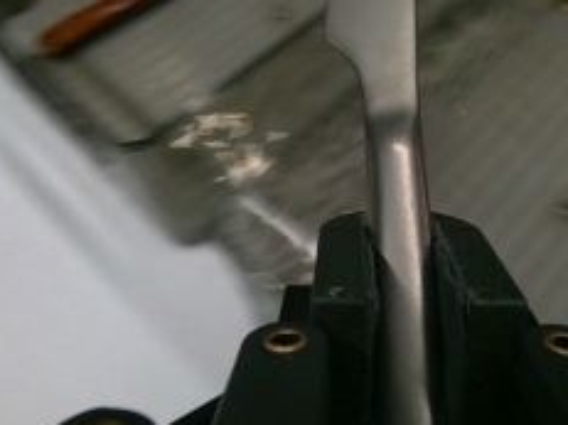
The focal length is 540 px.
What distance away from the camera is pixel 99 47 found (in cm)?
29.7

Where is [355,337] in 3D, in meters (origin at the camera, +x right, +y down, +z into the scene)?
(0.010, 0.018, 0.075)

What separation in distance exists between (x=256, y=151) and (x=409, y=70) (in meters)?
0.131

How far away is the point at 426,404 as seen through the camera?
0.079 metres

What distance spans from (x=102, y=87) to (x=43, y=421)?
0.161m

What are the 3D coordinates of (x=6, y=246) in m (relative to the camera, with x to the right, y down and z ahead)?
(-0.119, 0.015, 0.244)

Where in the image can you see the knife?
(384, 70)

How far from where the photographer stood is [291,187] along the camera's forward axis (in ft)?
0.804

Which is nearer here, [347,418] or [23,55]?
[347,418]

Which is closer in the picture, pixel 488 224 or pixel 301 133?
pixel 488 224

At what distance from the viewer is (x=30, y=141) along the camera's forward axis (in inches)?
10.67

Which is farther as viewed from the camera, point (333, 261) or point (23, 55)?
point (23, 55)

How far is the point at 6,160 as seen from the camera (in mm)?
266

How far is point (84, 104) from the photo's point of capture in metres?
0.279

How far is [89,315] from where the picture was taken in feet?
0.738

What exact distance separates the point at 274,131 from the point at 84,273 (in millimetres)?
105

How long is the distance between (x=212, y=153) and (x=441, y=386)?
0.194 metres

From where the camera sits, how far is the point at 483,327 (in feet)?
0.230
